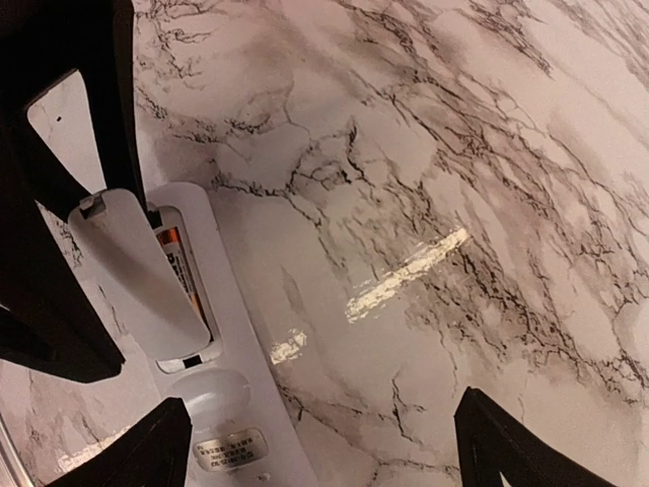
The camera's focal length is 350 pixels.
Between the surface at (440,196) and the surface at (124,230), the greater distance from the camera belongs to the surface at (440,196).
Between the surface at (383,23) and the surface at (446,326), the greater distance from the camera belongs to the surface at (383,23).
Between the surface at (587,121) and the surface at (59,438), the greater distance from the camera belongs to the surface at (587,121).
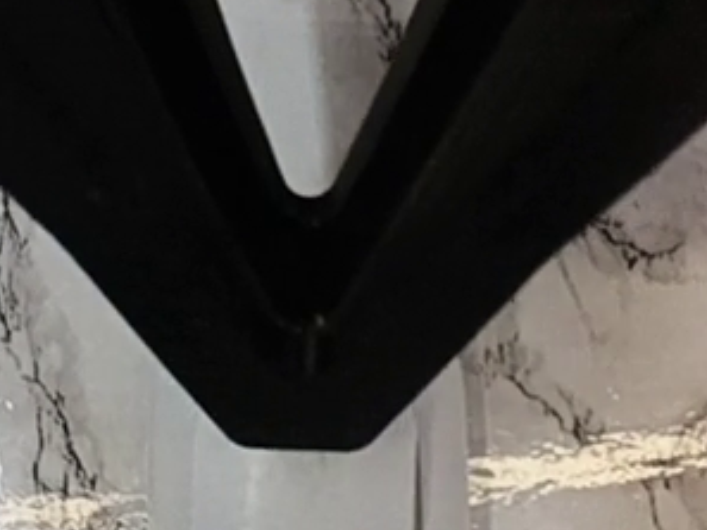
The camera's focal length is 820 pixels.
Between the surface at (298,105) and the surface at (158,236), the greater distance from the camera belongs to the surface at (298,105).
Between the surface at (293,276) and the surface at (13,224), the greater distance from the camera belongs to the surface at (13,224).
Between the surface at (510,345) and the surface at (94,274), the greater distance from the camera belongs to the surface at (510,345).
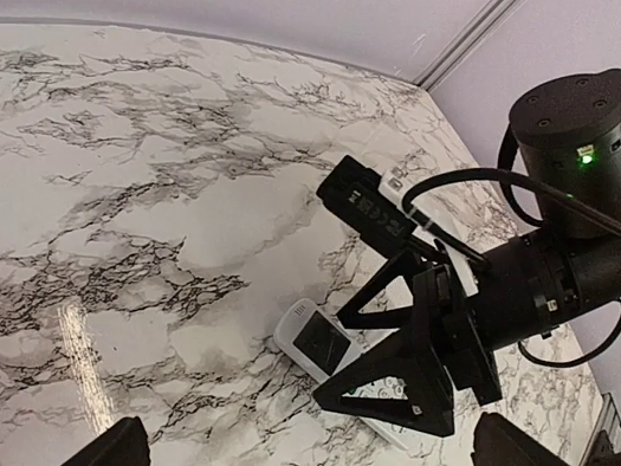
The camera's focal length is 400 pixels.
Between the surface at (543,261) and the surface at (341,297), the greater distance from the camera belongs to the surface at (341,297).
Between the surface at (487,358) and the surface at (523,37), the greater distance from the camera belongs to the surface at (523,37).
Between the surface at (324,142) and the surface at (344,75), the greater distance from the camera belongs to the surface at (344,75).
